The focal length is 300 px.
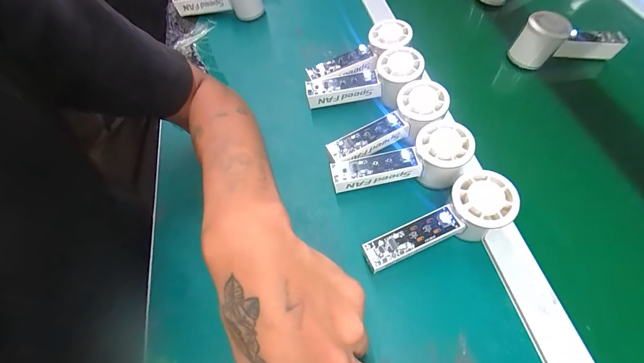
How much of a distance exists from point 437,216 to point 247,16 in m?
0.485

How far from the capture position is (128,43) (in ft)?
0.796

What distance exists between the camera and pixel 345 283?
0.191 metres

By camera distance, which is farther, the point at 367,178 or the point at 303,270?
the point at 367,178

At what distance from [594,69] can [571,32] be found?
11.0cm

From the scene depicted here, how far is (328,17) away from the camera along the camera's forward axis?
2.167 feet

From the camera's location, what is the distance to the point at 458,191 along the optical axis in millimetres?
282

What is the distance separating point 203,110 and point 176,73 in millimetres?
40

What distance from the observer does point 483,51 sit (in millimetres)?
827

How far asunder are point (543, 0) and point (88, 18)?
83.0cm

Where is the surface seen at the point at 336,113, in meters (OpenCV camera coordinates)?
(0.020, -0.094, 0.411)

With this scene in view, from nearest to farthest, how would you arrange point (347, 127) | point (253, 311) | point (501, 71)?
point (253, 311), point (347, 127), point (501, 71)

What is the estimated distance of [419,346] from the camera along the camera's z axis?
27.3 cm

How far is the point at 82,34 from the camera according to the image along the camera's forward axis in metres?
0.214

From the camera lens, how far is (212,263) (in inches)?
6.86

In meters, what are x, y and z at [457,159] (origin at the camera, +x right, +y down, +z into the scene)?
(0.136, -0.022, 0.299)

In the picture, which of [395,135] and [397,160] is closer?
[397,160]

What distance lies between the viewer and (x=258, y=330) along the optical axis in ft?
0.543

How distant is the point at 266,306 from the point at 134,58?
227 millimetres

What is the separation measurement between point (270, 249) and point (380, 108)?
0.289 meters

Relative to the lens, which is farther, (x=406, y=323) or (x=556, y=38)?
(x=556, y=38)

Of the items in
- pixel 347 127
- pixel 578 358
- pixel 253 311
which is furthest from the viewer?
pixel 347 127

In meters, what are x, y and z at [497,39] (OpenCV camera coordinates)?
(0.457, -0.369, 0.772)
